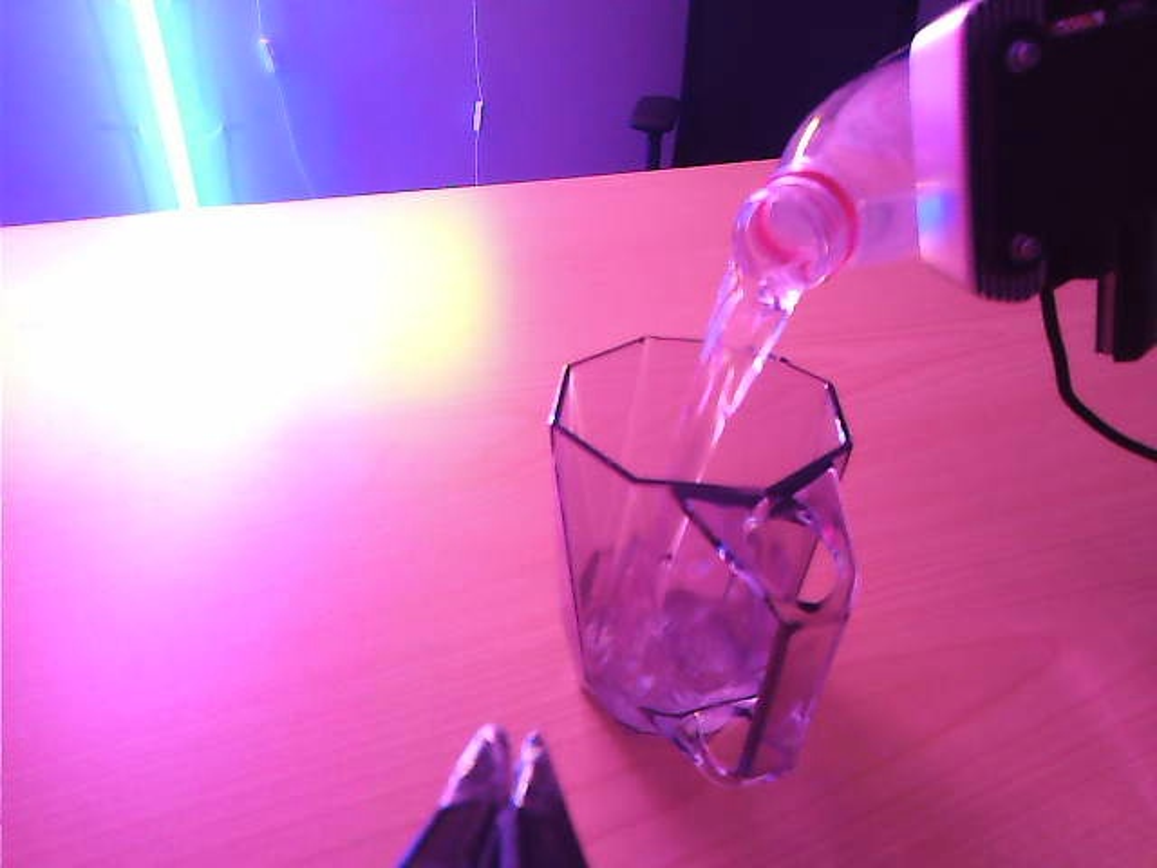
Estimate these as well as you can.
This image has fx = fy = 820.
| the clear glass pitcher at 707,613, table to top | 10 cm |
